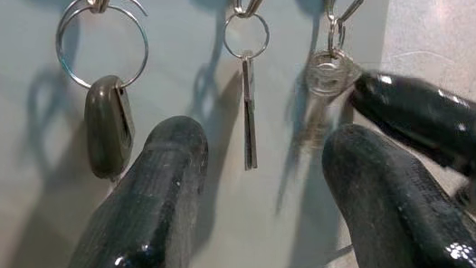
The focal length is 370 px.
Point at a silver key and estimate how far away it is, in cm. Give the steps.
Pixel: (246, 62)
Edge pixels: (246, 51), (251, 167)
Size in the image = sqrt((251 - 246)^2 + (167 - 51)^2) = 116 px
Actual size: about 5.3 cm
Distance = focal length * actual size / size in the image = 370 * 5.3 / 116 = 16.9 cm
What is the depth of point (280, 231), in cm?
21.5
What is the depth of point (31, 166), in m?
0.126
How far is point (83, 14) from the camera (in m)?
0.125
